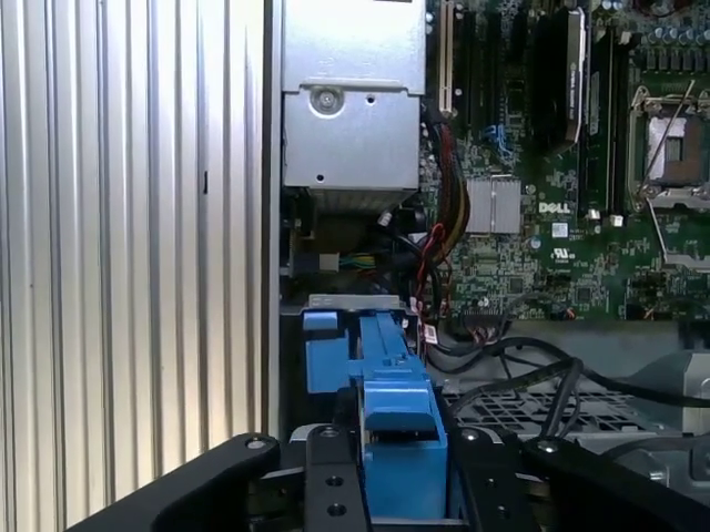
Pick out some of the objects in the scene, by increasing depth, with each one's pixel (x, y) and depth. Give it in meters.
1. silver metal power supply: [353, 84], 0.198 m
2. black cable: [679, 442], 0.249 m
3. green motherboard: [615, 223], 0.340 m
4. black cable: [459, 349], 0.348 m
5. black cable: [508, 310], 0.350 m
6. black cable: [477, 356], 0.359 m
7. metal CPU socket: [675, 157], 0.359 m

